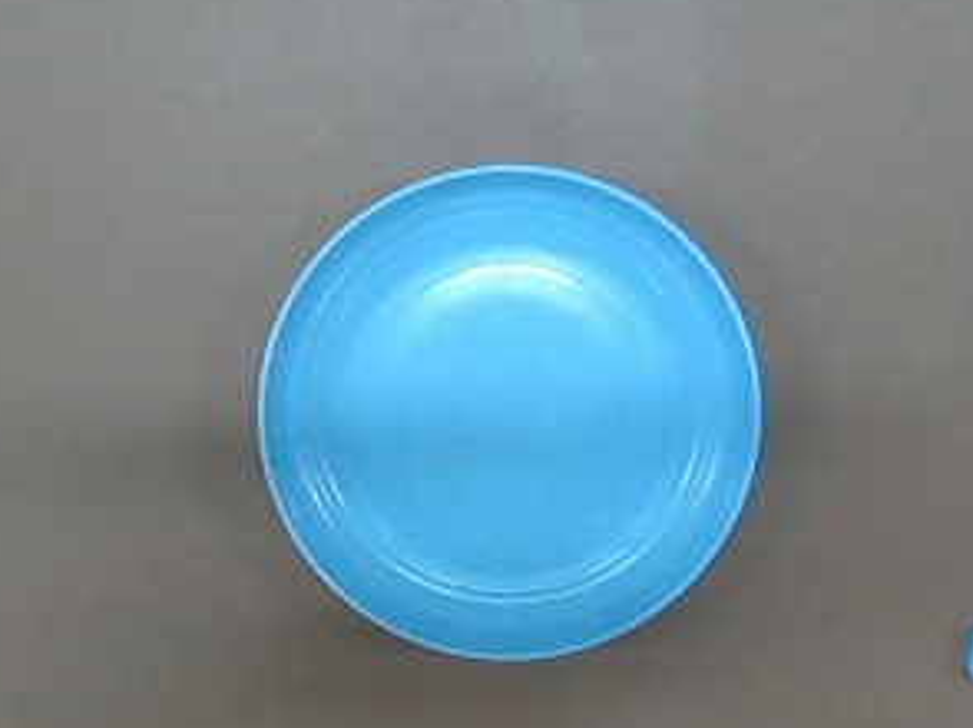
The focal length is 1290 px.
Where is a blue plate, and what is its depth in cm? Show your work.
Position in the image: (511, 411)
Opposite edges: (256, 413), (762, 413)
Size in pixels = 762 − 256 = 506 px
Actual size ≈ 19.8 cm
Depth = focal length × actual size ÷ size in pixels = 1290 × 19.8 ÷ 506 = 50.5 cm
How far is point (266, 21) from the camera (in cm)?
49.7
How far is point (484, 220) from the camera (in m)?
0.502
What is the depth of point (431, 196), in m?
0.492
